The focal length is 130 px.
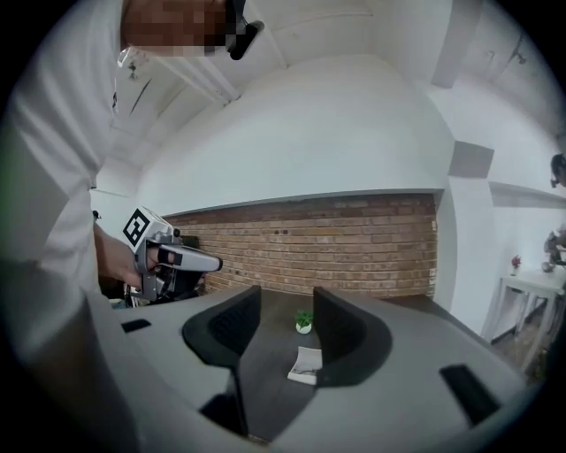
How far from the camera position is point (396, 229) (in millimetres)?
684

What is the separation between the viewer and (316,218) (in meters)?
0.885

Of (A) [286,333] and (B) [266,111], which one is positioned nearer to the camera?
(A) [286,333]

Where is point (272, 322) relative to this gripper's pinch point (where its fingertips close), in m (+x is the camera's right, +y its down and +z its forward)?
(-0.058, 0.417, 0.435)

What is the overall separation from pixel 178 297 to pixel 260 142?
55.07 inches

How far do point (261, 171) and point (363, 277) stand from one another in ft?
3.260

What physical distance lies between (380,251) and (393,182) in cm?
41.2

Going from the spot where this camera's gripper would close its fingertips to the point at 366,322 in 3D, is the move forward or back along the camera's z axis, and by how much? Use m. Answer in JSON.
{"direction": "back", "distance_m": 0.060}

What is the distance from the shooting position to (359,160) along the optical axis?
68.2 centimetres

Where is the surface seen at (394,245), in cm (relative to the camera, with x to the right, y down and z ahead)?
(66.0, 13.9, 67.9)

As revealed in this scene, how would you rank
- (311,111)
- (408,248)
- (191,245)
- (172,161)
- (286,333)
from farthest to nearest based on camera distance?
(172,161)
(191,245)
(311,111)
(408,248)
(286,333)

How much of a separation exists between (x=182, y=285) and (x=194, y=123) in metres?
2.526

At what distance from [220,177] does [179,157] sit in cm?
128.0

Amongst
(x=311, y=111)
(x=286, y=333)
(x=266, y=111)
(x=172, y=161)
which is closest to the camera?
(x=286, y=333)

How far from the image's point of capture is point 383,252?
2.306ft

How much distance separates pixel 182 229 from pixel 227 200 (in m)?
1.082

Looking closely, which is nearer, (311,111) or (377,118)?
(377,118)

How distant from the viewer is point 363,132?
2.231 ft

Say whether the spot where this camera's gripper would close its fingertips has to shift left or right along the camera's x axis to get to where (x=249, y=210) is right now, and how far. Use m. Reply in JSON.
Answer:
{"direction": "left", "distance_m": 0.304}

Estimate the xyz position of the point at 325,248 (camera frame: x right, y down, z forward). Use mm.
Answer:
(249, 166, 843)

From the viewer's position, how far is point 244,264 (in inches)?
42.23

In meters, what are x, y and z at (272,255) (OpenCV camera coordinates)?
(-0.104, 0.244, 0.979)

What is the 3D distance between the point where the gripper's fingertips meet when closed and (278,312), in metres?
0.674

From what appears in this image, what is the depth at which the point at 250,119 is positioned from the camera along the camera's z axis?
1055 mm

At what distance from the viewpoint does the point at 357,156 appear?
68.7cm

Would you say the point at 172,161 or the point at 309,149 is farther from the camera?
the point at 172,161

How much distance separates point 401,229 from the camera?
26.48 inches
